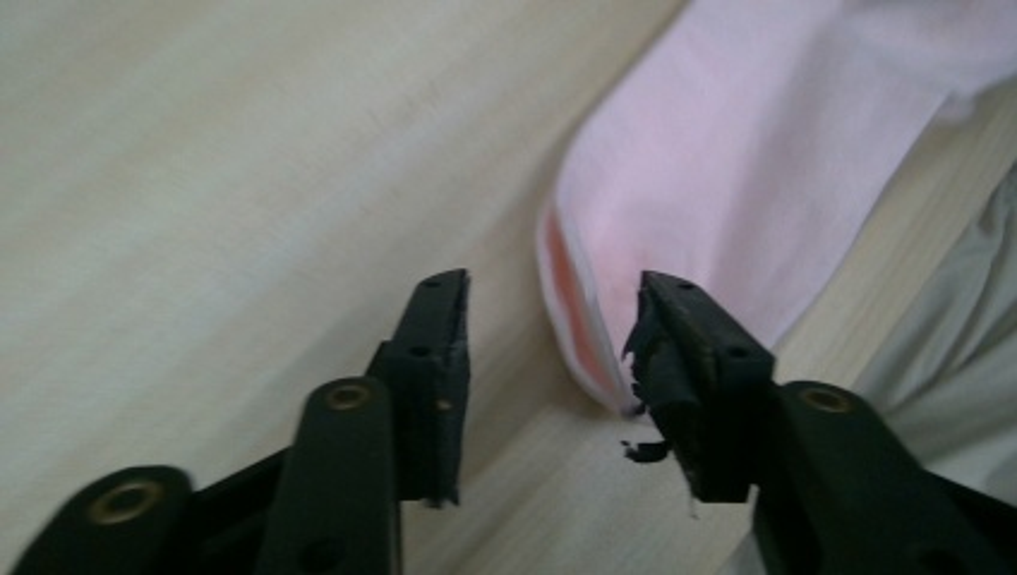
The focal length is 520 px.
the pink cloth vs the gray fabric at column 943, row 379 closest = The pink cloth
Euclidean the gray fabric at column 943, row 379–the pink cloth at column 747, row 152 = 16 centimetres
